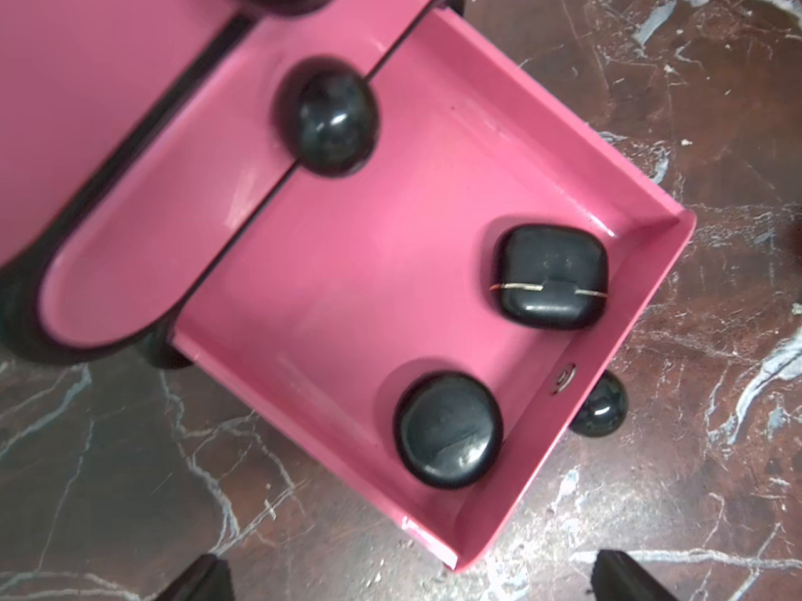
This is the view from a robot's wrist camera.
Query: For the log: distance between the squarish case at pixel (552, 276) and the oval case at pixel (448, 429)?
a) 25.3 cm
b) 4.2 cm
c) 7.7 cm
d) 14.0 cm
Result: c)
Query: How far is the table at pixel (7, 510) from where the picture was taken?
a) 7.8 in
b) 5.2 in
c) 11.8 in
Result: a)
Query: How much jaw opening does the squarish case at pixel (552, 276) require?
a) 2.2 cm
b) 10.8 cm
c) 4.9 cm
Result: c)
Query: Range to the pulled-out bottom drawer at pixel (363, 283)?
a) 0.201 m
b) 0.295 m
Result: a)
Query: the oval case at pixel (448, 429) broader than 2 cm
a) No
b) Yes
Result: b)
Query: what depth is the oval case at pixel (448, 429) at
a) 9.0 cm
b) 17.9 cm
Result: b)
